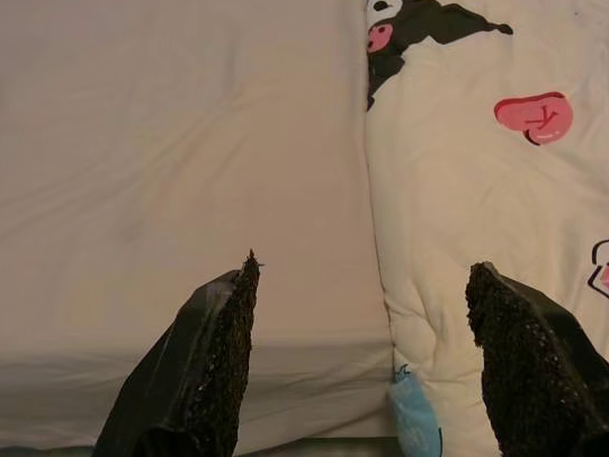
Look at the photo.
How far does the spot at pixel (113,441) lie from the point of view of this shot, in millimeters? 65 millimeters
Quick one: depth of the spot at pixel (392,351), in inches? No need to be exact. 16 inches
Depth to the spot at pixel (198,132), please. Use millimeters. 546 millimeters
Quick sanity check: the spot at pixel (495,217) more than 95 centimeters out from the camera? no
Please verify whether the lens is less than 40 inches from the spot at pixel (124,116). yes
